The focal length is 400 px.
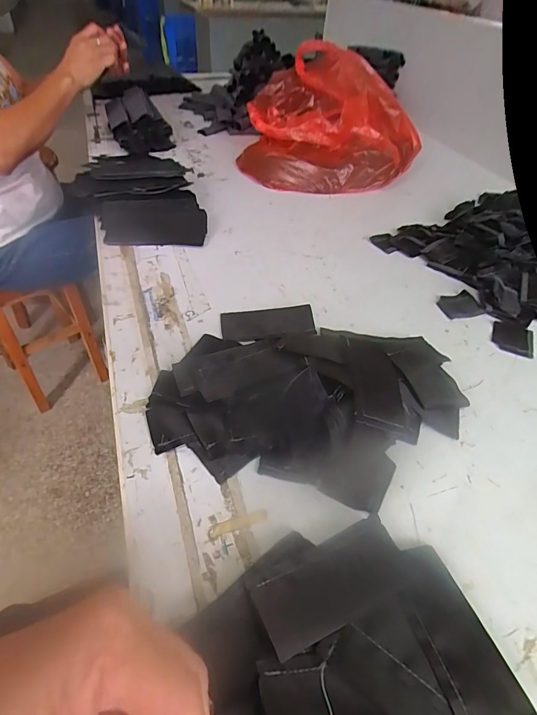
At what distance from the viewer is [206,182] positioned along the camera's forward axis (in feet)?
2.698

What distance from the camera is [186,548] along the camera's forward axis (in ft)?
1.039

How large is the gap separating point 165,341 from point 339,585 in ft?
1.055

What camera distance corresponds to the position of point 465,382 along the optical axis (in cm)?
45.4

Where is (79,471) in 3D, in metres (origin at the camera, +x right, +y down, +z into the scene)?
(-0.557, 0.336, 1.176)

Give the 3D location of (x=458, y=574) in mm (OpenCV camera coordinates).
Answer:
(149, 171, 312)

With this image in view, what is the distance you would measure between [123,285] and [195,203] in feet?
0.719

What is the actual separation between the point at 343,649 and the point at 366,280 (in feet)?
1.514

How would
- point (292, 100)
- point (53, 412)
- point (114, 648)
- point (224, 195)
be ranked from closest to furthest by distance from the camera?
point (114, 648)
point (224, 195)
point (292, 100)
point (53, 412)

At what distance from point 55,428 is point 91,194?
2.898 feet

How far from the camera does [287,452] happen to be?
354 mm

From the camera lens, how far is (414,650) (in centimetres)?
25.5

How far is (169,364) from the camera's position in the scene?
44.7 cm

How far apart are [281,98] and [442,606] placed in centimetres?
101.3

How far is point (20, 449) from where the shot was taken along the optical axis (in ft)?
3.998

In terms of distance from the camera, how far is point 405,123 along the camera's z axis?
812mm

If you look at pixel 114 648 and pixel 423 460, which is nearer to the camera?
pixel 114 648

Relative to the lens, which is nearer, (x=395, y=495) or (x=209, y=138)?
(x=395, y=495)

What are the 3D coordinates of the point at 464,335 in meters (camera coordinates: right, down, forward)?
(0.254, -0.028, 0.515)

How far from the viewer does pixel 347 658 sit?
0.814ft

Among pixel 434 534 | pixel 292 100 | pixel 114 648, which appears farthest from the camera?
pixel 292 100

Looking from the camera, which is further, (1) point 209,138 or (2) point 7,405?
(2) point 7,405

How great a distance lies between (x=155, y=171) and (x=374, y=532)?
0.665 meters
